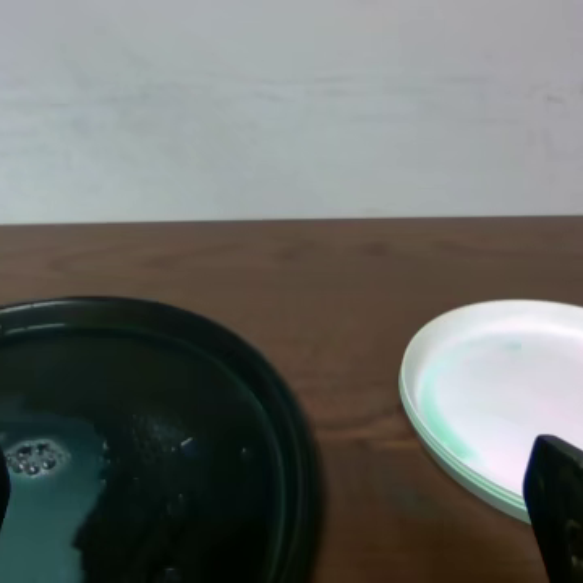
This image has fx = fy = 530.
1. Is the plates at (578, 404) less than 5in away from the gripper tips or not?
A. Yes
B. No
B. No
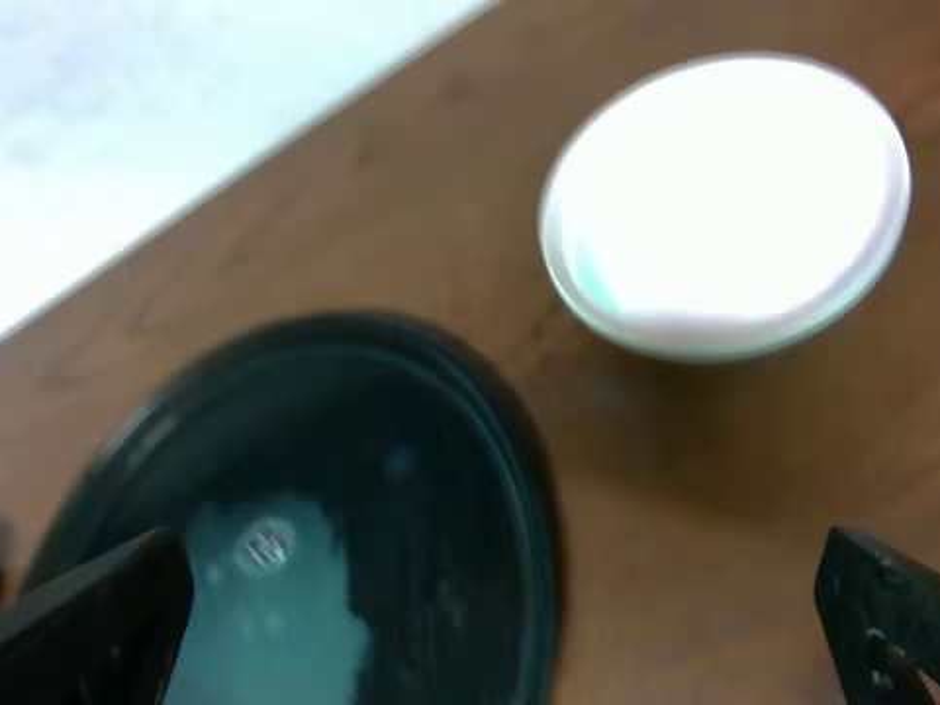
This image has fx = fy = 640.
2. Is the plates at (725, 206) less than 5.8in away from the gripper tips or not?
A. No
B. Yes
A. No
